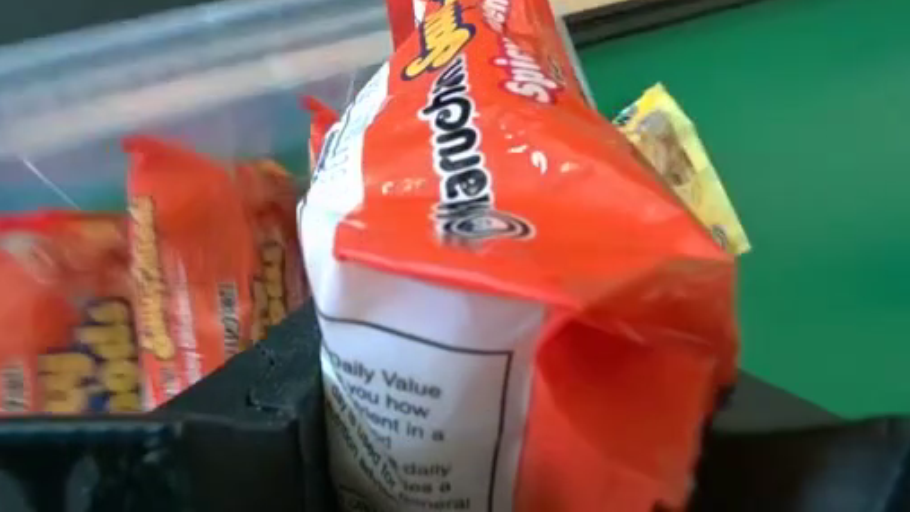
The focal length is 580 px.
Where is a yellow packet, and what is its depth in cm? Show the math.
Position in the image: (654, 123)
Edge pixels: (637, 103), (744, 231)
Apparent span = √((744 − 637)² + (231 − 103)²) = 167 px
Real span ≈ 11.1 cm
Depth = focal length × real span ÷ apparent span = 580 × 11.1 ÷ 167 = 38.6 cm
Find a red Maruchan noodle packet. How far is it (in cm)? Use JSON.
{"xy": [523, 277], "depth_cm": 5.6}
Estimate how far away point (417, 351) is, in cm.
6.0
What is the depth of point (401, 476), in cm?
6.7
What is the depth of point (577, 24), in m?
0.379
